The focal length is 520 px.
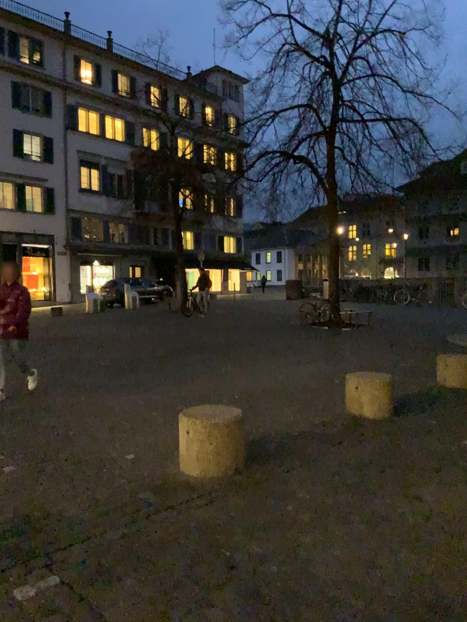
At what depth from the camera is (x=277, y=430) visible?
15.7ft

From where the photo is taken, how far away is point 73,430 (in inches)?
183

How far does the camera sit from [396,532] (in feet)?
9.38

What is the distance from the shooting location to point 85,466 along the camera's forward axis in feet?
12.4

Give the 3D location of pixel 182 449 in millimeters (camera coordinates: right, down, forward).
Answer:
(-359, 1044, 3707)

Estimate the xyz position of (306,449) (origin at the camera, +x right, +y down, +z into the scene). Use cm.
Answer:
(60, 119, 422)

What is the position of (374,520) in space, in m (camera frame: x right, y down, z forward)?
(0.83, 1.25, 3.00)

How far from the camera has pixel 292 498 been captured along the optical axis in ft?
10.8

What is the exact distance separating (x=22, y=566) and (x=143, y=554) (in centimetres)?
57

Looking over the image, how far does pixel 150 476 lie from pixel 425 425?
8.98 ft

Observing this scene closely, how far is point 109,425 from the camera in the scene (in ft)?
15.8

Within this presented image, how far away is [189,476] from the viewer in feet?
11.9

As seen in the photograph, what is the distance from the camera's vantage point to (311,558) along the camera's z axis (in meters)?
2.57

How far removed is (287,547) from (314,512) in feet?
1.47

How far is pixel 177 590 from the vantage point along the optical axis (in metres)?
2.29
